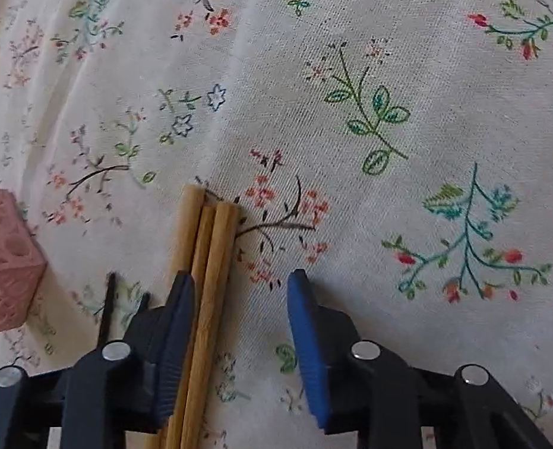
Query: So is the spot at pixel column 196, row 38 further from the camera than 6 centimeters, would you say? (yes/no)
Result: Yes
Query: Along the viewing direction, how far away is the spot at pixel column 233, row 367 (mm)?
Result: It's 142 millimeters away.
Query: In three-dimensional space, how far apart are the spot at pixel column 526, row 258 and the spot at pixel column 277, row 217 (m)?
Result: Looks like 0.088 meters.
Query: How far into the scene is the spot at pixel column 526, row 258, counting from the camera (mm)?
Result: I'd say 98 millimeters.
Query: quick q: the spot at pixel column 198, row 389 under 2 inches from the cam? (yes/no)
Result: No
